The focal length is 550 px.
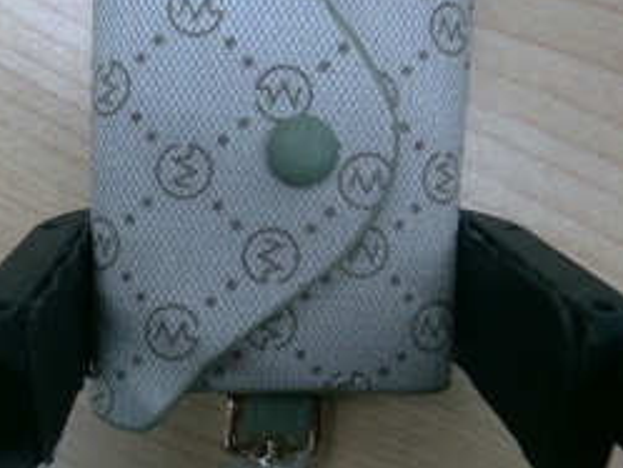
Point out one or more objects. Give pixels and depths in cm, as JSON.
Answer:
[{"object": "grey key pouch", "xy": [278, 148], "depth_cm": 6.9}]

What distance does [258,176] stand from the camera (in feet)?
0.234

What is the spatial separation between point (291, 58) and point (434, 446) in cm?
8.6

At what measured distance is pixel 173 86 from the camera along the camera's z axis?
68mm

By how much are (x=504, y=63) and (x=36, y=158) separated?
0.093m

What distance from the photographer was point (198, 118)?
69 millimetres

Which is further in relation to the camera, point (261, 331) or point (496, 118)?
point (496, 118)

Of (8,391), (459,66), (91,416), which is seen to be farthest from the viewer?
(91,416)

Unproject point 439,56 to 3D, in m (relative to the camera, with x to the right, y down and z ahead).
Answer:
(0.017, -0.025, 0.078)

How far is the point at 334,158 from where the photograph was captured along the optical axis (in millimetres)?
71

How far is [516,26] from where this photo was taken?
0.111m

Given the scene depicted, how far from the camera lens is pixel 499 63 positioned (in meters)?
0.112

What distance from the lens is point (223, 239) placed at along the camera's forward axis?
7.2cm

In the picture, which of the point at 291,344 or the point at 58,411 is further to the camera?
the point at 291,344

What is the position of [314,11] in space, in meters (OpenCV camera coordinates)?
(0.000, -0.029, 0.070)

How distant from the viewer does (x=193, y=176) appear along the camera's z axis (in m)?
0.070

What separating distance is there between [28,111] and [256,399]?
0.228 ft
